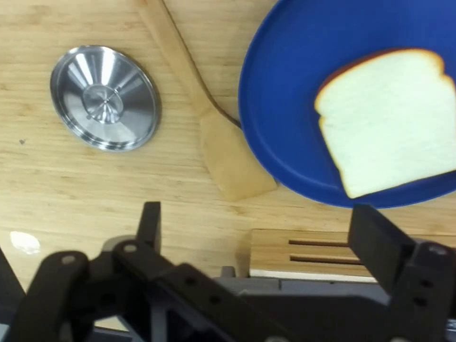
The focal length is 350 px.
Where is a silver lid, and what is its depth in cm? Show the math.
Location: (101, 87)
Edge pixels: (56, 65), (154, 130)
Size in the image = √((154 − 56)² + (130 − 65)²) = 118 px
Physical size ≈ 11.9 cm
Depth = focal length × physical size / size in the image = 350 × 11.9 / 118 = 35.3 cm
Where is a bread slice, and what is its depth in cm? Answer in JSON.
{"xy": [386, 100], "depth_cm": 29.7}
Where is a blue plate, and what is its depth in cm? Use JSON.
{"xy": [317, 33], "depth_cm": 29.4}
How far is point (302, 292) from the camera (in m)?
0.372
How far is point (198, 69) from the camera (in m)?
0.333
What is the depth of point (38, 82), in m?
0.378
